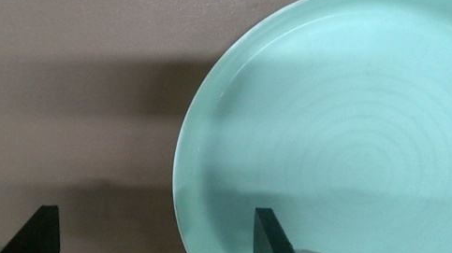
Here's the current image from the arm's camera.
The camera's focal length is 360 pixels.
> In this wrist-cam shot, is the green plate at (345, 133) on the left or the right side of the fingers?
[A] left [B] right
[B] right
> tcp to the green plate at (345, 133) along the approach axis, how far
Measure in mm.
9 millimetres
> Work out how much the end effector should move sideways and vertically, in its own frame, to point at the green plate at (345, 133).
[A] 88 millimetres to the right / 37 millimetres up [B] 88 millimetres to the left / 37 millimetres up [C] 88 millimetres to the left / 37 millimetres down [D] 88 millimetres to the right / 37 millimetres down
[A] 88 millimetres to the right / 37 millimetres up
